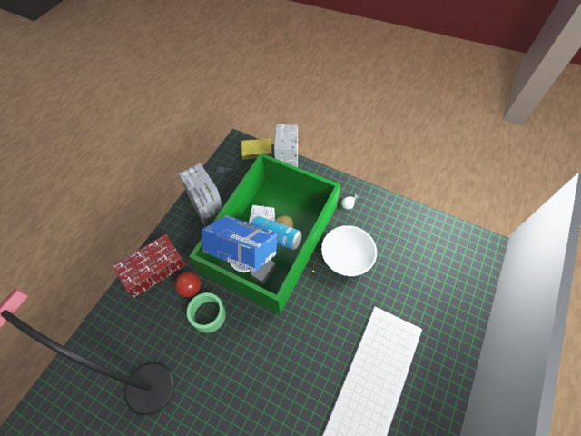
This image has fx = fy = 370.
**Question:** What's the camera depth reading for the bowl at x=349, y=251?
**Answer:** about 1091 mm

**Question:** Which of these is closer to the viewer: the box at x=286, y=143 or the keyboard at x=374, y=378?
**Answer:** the keyboard

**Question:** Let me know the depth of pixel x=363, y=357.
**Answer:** about 933 mm

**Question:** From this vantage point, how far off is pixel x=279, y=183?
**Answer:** about 1196 mm

